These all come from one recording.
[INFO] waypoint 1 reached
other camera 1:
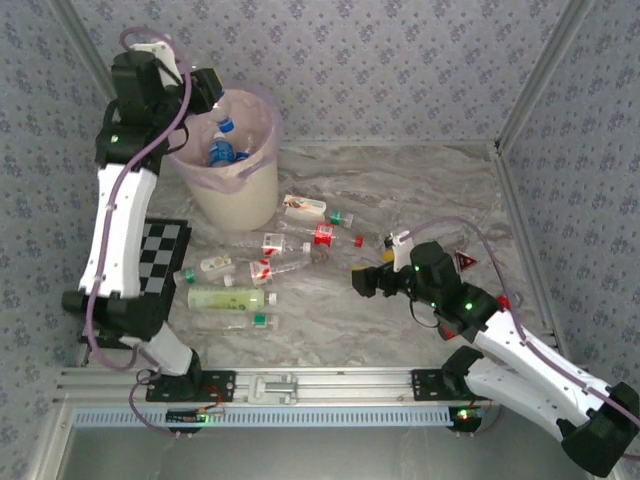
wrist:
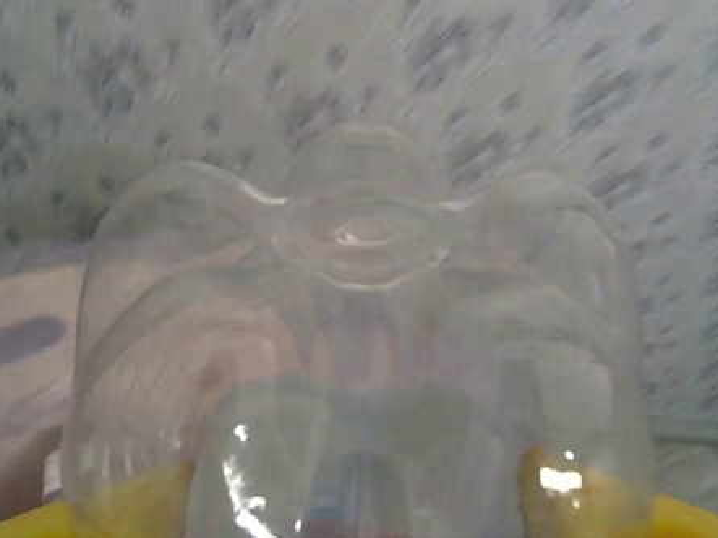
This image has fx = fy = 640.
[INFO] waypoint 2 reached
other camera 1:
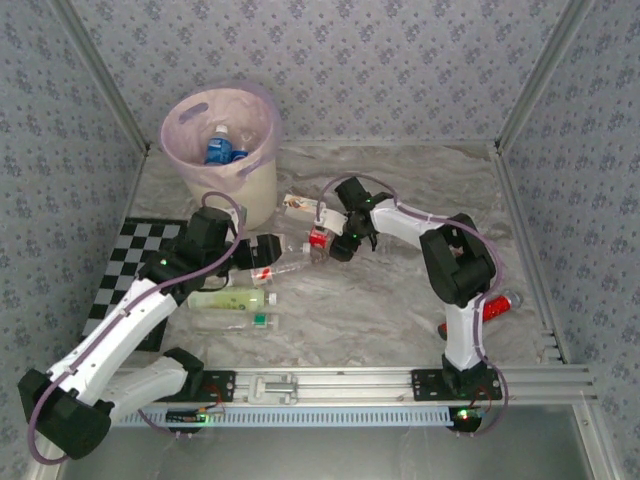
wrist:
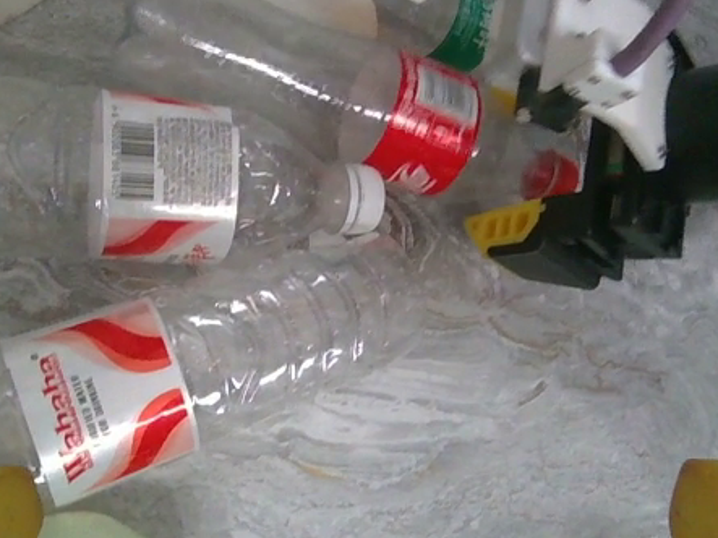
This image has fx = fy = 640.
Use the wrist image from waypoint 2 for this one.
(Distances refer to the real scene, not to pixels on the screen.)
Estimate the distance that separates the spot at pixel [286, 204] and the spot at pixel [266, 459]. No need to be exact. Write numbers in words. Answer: eleven centimetres
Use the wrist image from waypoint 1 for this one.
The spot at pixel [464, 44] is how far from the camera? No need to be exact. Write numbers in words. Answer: thirty-six centimetres
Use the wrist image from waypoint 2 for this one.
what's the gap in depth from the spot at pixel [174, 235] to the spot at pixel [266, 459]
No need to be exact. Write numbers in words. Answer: five centimetres
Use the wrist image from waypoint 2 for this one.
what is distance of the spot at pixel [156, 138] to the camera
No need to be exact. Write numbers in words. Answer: twenty-two centimetres
